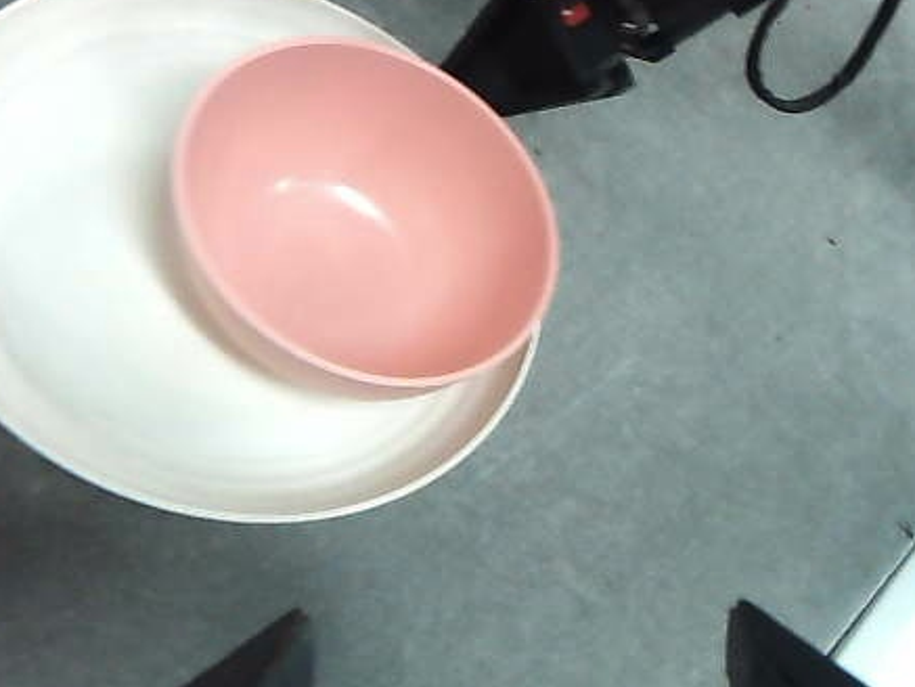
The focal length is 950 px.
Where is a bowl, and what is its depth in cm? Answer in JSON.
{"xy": [365, 216], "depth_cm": 35.6}
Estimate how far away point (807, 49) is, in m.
0.577
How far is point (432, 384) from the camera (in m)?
0.298
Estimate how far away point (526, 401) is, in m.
0.398
